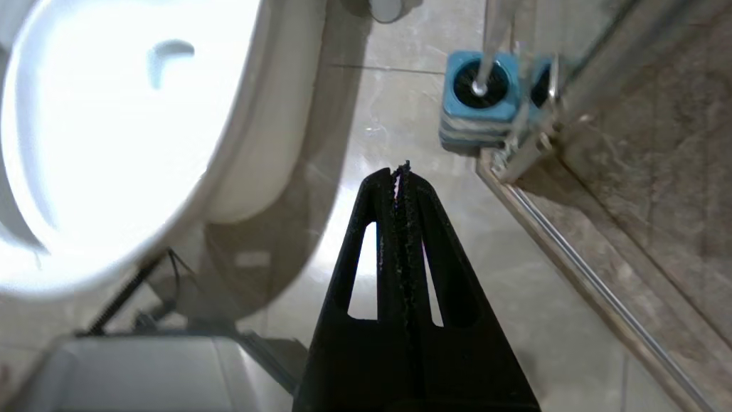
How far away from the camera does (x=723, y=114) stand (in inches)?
30.83

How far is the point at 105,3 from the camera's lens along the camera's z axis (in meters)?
0.59

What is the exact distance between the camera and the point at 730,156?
76.7 cm

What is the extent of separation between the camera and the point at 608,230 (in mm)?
757

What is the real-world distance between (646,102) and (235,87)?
0.72 metres

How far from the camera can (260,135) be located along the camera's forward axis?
0.65 metres

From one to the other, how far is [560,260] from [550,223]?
0.210 feet

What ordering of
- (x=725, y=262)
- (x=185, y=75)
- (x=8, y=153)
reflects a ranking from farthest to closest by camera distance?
(x=725, y=262)
(x=185, y=75)
(x=8, y=153)

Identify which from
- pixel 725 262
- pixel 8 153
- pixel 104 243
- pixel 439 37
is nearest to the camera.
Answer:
pixel 104 243

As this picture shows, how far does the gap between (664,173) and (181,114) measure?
0.76 m

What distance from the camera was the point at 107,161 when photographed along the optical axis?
1.824 feet

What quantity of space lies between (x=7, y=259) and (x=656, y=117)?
0.94m

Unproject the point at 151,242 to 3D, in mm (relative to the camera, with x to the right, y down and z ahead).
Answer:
(-195, 33, 410)

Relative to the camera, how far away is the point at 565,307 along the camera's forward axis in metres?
0.76

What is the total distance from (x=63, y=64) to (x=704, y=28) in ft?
3.35

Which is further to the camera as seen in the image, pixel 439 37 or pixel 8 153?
pixel 439 37

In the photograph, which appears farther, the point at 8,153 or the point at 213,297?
the point at 213,297

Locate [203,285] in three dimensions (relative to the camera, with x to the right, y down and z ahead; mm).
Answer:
(-296, 145, 821)

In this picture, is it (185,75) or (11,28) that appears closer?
(11,28)

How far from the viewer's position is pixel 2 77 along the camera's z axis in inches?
20.22

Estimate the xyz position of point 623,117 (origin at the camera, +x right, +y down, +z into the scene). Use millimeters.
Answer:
(443, -152, 801)

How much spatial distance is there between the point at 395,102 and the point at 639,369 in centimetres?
59.9

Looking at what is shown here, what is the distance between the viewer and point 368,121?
0.85 meters
